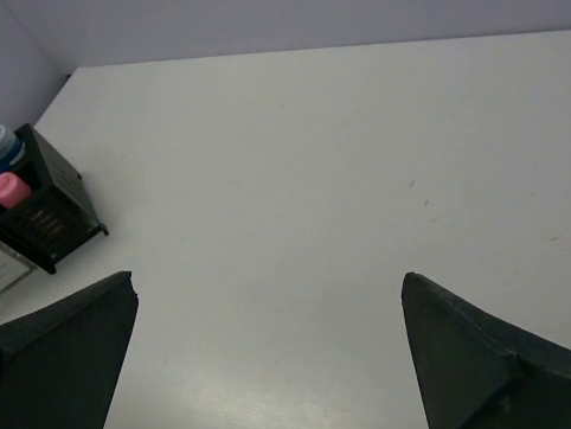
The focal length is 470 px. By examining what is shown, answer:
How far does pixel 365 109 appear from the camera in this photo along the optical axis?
715mm

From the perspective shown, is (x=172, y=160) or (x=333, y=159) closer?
(x=333, y=159)

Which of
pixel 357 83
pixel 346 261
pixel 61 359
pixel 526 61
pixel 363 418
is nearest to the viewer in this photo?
pixel 61 359

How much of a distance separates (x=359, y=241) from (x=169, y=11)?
0.575 meters

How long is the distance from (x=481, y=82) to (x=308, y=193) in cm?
30.1

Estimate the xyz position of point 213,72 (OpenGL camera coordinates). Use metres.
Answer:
(-0.137, 0.270, -0.892)

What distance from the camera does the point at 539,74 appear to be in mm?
651

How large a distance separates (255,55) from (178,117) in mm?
191

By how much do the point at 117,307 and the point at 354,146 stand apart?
1.898 ft

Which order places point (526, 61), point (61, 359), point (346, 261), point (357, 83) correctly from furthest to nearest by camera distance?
point (357, 83) → point (526, 61) → point (346, 261) → point (61, 359)

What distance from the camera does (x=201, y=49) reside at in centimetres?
91.5

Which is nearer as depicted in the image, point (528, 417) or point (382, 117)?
point (528, 417)

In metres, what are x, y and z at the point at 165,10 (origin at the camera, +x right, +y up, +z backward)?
(-0.221, 0.375, -0.855)

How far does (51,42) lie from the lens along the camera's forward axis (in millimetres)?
1023

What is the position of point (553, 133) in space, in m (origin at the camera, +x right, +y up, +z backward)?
(0.342, 0.103, -0.590)

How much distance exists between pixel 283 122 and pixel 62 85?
2.154 feet

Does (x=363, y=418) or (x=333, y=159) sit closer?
(x=363, y=418)

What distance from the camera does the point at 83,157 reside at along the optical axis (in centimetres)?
86.8

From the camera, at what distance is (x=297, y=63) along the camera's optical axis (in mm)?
831

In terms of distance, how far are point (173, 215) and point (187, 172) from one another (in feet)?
0.273

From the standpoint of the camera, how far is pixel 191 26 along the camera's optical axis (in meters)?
0.872

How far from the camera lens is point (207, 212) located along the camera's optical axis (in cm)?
69.2

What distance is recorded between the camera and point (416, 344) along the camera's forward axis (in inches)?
5.21
